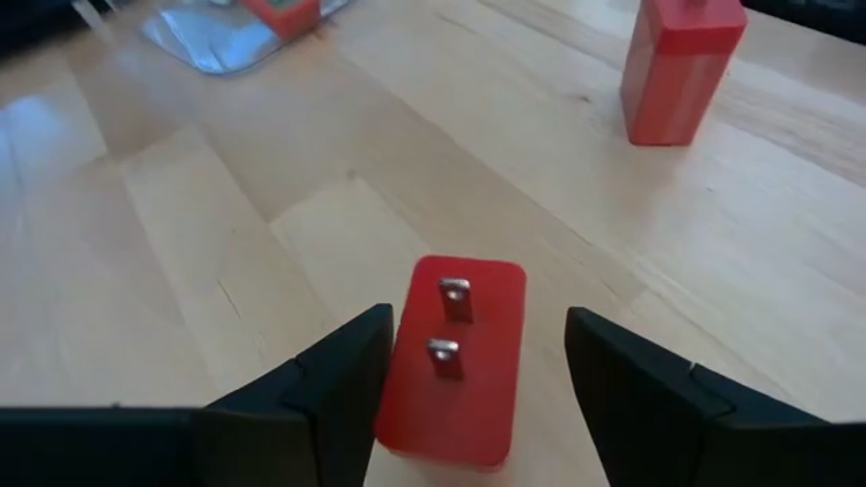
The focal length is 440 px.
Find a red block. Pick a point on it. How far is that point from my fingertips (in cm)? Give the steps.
Where the fingertips would meet: at (477, 324), depth ≈ 11.0 cm
Red block: at (686, 34), depth ≈ 15.2 cm
Ahead = object depth − fingertip depth = 15.2 − 11.0 = 4.2 cm
Right of the fingertips ≈ 7.8 cm
Down from the fingertips ≈ -9.4 cm
Distance = √(ahead² + right² + down²) = √(4.2² + 7.8² + (-9.4)²) = 12.9 cm
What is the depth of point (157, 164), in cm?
23.4
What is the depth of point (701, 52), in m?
0.16
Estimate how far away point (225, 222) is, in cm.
20.2
